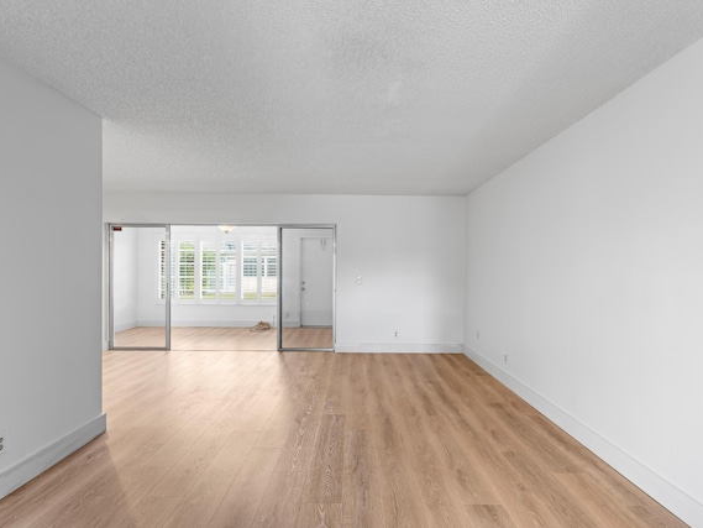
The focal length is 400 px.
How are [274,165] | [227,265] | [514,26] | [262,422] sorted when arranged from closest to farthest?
1. [514,26]
2. [262,422]
3. [274,165]
4. [227,265]

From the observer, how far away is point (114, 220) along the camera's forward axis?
6584mm

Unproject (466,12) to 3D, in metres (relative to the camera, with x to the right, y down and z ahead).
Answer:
(0.54, -1.18, 1.86)

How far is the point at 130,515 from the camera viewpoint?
7.23 ft

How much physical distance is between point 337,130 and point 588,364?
2.82 metres

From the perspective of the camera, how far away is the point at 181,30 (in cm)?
203

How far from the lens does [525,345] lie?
425 centimetres

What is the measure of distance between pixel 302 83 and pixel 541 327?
3100 mm

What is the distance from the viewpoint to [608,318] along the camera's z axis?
2868 mm

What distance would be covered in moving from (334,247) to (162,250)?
3.35 meters

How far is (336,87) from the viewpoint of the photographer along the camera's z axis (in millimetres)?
2676

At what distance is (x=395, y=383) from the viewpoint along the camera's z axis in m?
4.80

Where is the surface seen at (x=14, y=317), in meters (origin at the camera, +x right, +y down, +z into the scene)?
(-2.08, 0.33, 2.45)

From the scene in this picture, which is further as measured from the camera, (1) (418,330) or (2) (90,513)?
(1) (418,330)

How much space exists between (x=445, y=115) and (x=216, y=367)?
175 inches

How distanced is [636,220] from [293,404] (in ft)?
10.8

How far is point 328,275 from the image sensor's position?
6.82 m

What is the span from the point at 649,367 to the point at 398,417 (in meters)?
2.02

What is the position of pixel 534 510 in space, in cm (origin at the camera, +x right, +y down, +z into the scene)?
(104, 140, 226)

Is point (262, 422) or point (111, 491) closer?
point (111, 491)

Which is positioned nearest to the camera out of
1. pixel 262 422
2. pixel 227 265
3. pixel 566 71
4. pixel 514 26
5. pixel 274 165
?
pixel 514 26

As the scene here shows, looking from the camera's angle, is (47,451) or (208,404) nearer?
(47,451)

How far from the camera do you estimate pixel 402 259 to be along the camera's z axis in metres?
6.66
